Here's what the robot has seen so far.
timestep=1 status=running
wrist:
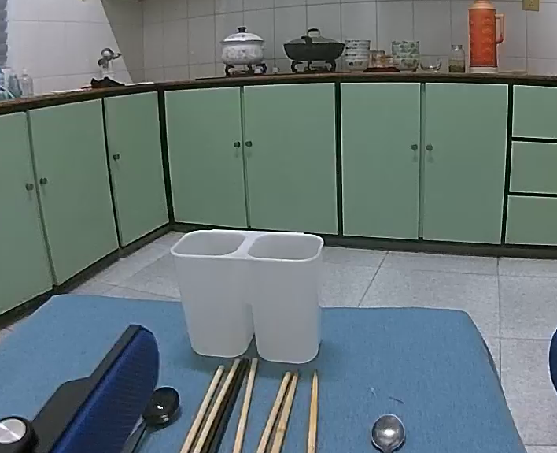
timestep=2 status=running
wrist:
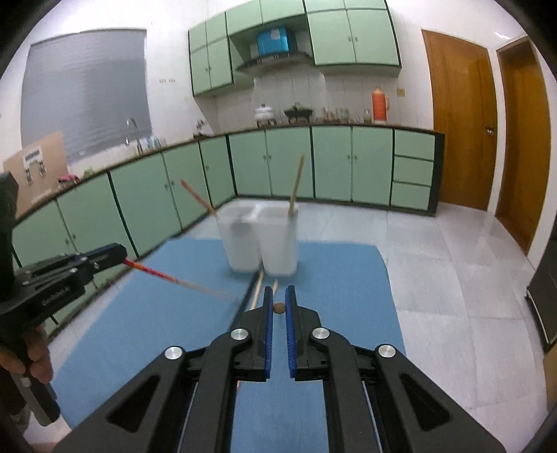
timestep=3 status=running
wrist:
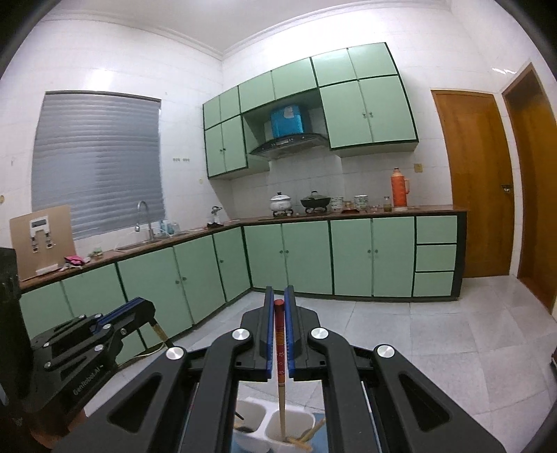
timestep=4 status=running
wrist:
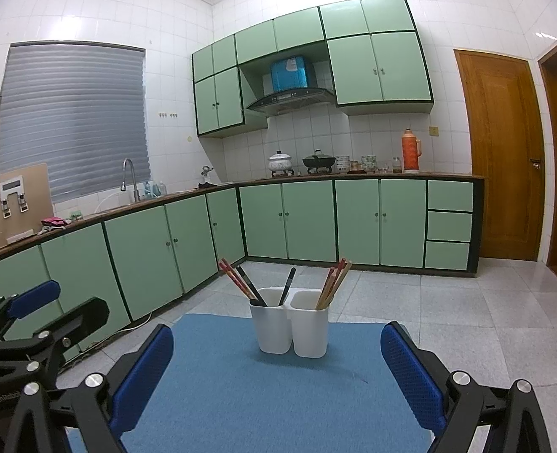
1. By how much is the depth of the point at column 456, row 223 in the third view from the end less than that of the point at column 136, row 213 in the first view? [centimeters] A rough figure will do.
82 cm.
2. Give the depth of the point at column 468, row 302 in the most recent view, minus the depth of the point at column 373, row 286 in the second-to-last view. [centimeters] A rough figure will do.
-38 cm.
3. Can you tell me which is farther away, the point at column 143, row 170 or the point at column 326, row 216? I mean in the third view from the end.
The point at column 326, row 216.
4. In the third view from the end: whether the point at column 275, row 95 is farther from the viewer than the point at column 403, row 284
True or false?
True.
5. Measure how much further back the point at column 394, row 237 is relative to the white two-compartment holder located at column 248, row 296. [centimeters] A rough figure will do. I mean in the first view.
162 cm.
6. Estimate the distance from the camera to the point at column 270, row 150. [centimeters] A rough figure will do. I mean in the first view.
220 cm.
